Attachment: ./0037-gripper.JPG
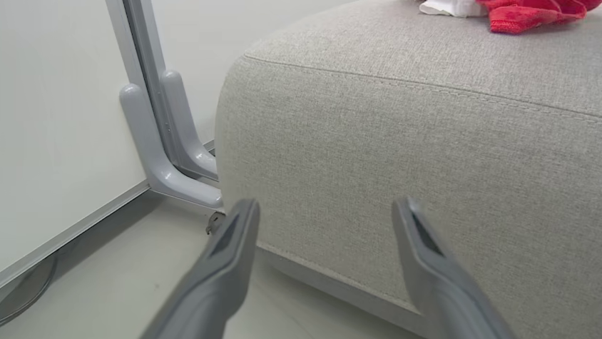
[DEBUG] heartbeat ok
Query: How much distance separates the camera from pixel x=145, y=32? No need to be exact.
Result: Approx. 57 cm
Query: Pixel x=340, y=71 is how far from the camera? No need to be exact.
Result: Approx. 30 cm
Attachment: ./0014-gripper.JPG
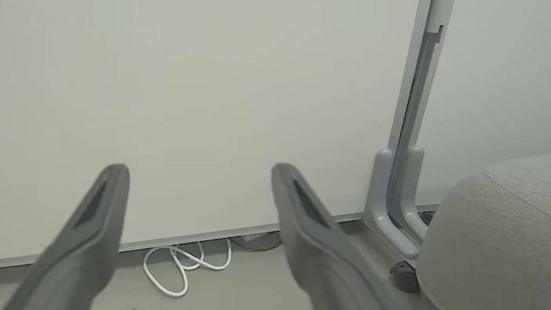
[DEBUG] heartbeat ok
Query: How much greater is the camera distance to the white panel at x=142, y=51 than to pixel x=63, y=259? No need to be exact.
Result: Approx. 54 cm
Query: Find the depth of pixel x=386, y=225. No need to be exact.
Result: Approx. 92 cm
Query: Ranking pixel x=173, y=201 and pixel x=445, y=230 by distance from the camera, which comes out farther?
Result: Pixel x=173, y=201
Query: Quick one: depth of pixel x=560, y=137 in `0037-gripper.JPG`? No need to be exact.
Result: Approx. 21 cm
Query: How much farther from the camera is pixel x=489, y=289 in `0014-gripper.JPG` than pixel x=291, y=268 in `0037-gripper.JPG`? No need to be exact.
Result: 12 cm
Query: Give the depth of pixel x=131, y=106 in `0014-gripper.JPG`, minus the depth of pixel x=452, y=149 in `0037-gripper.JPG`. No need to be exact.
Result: 39 cm
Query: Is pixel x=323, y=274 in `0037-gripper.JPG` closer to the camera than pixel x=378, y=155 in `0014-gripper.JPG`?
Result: Yes
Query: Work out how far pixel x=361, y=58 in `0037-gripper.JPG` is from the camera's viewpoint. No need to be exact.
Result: Approx. 30 cm
